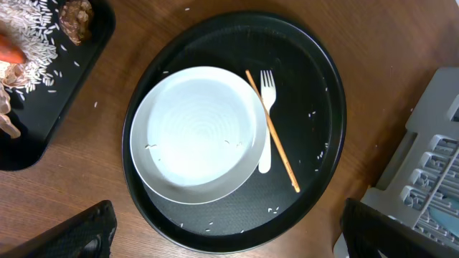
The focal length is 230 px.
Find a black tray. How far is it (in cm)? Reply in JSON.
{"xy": [239, 41], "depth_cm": 31.7}
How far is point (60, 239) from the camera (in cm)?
6.6
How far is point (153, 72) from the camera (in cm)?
27.0
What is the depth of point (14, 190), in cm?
25.5
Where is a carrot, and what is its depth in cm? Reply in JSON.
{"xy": [11, 54], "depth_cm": 21.8}
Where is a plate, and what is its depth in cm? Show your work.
Pixel: (198, 131)
Endpoints: (198, 67), (198, 203)
Size in the image = 203 - 67 = 136 px
Physical size: about 19.0 cm
Distance = focal length * physical size / size in the image = 230 * 19.0 / 136 = 32.1 cm
